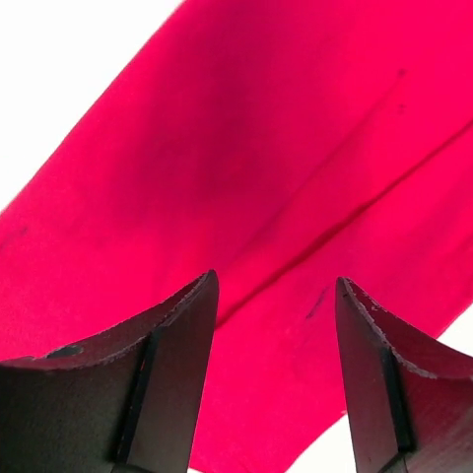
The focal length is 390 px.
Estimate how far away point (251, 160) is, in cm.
18.4
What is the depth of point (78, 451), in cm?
6.0
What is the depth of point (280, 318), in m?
0.218
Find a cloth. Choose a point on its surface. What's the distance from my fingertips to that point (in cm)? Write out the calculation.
Where the fingertips would meet: at (275, 285), depth ≈ 14.9 cm
Cloth: at (322, 149), depth ≈ 19.1 cm
Ahead = object depth - fingertip depth = 19.1 - 14.9 = 4.2 cm
Right of the fingertips ≈ 2.2 cm
Down from the fingertips ≈ -6.2 cm
Distance = √(ahead² + right² + down²) = √(4.2² + 2.2² + (-6.2)²) = 7.8 cm
